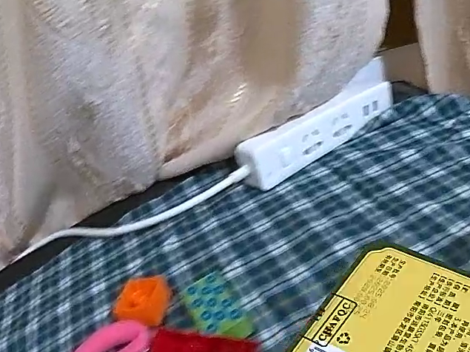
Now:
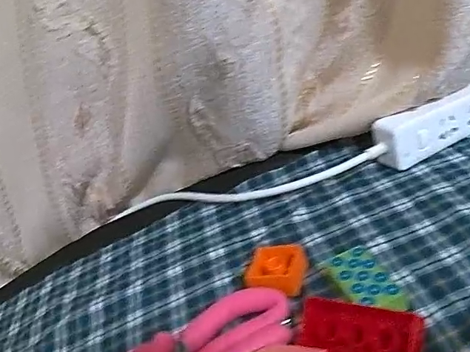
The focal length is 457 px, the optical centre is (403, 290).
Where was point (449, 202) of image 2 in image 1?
[304, 220]
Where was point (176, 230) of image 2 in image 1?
[68, 266]
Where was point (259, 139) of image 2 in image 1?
[134, 172]
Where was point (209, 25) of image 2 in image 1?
[73, 71]
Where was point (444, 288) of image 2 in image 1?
[287, 307]
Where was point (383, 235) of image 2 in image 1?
[240, 258]
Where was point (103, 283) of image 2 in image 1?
[7, 323]
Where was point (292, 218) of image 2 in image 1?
[164, 247]
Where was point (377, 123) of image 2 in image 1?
[240, 146]
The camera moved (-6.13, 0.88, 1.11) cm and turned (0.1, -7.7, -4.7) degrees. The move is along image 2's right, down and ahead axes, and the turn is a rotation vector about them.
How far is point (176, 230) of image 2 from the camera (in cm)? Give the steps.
Same point in image 1: (68, 266)
Lens distortion: too large to triangulate
Depth by eye ≈ 38.6 cm
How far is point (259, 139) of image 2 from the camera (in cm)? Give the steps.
Same point in image 1: (134, 172)
Lens distortion: too large to triangulate
Depth by eye ≈ 39.7 cm
